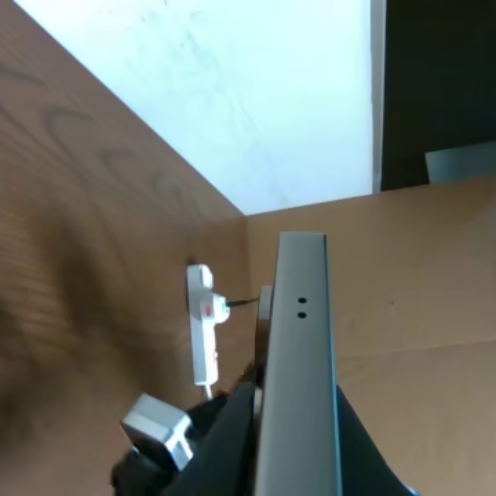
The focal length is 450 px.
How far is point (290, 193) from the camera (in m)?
1.135
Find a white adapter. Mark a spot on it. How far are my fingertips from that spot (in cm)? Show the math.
Where the fingertips would meet: pixel (286, 407), depth ≈ 9.5 cm
White adapter: pixel (210, 310), depth ≈ 76.1 cm
Ahead = object depth - fingertip depth = 76.1 - 9.5 = 66.6 cm
Right of the fingertips ≈ -13.7 cm
Down from the fingertips ≈ 7.2 cm
Total distance = √(ahead² + right² + down²) = √(66.6² + (-13.7)² + 7.2²) = 68.4 cm
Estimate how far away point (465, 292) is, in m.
1.084
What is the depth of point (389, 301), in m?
1.121
